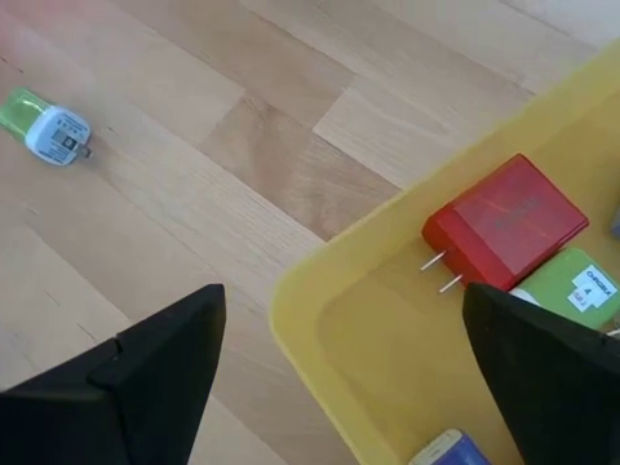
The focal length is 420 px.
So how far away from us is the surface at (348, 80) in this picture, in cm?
roughly 24.7 cm
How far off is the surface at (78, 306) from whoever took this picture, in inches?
roughly 8.6 in
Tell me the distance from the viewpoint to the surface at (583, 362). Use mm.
roughly 66 mm
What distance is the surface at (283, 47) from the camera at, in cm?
roughly 25.9 cm
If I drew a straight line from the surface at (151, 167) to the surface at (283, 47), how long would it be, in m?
roughly 0.109 m
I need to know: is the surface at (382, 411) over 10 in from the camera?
no
